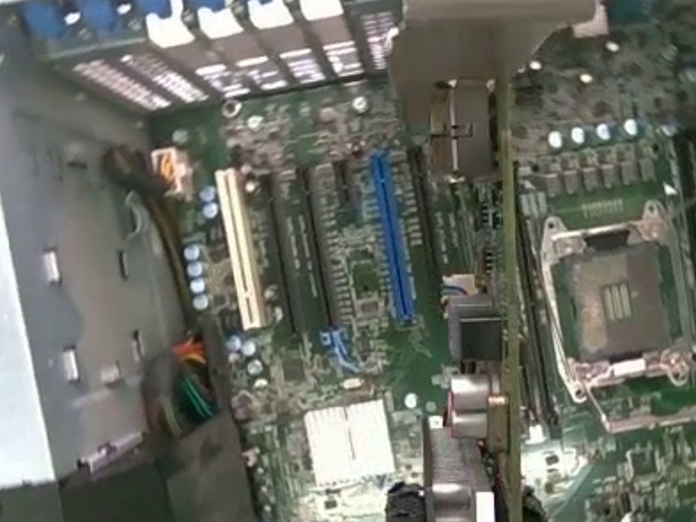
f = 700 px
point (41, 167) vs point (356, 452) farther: point (356, 452)
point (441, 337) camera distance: 0.380 m
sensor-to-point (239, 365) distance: 0.394 m
